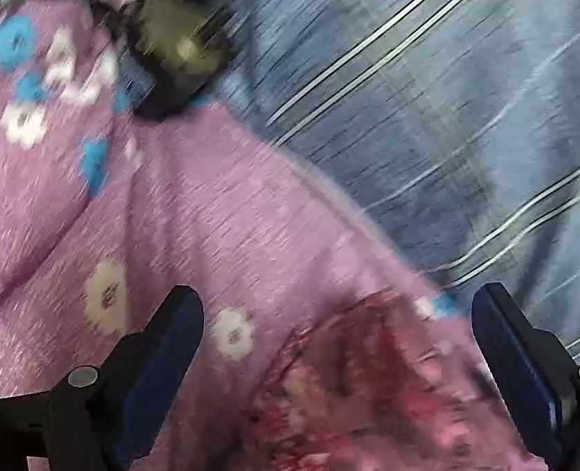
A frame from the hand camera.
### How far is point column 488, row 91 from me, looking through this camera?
20.9 centimeters

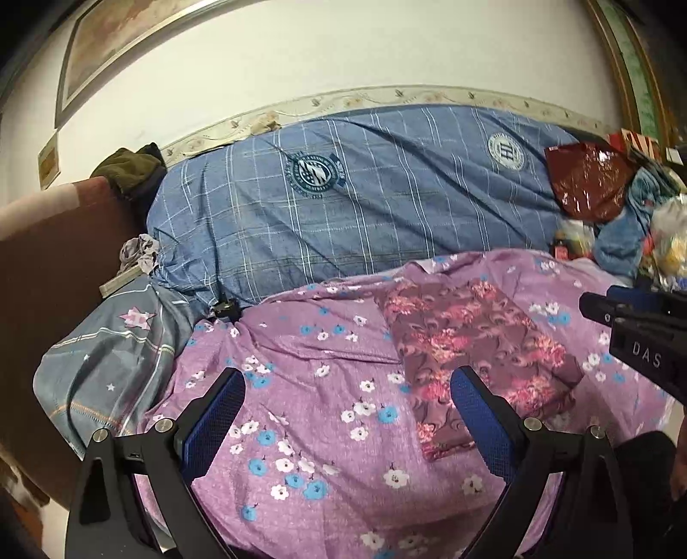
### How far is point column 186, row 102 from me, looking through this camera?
67.2 centimeters

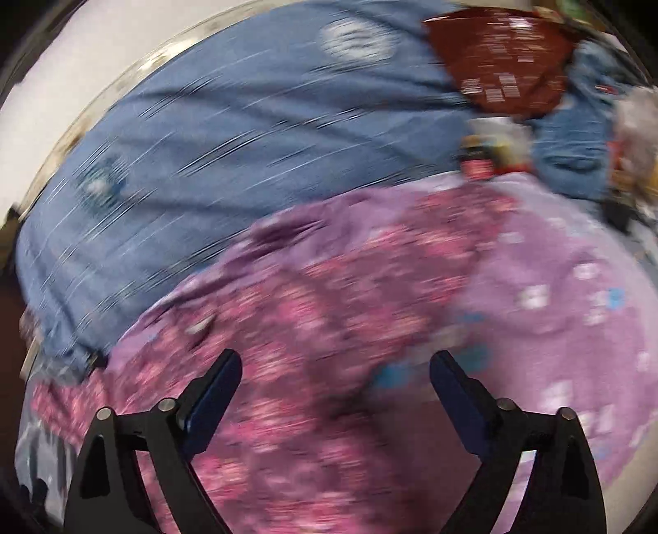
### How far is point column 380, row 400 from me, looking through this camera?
19.1 centimeters

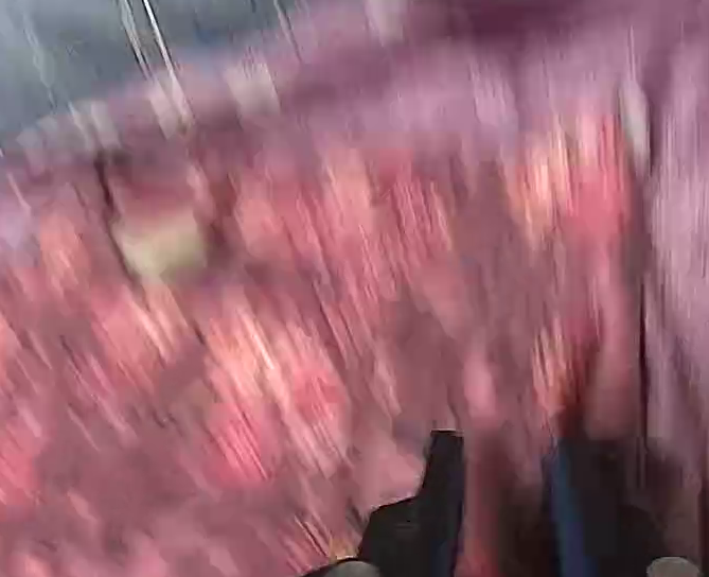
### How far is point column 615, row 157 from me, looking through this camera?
18.9 centimeters

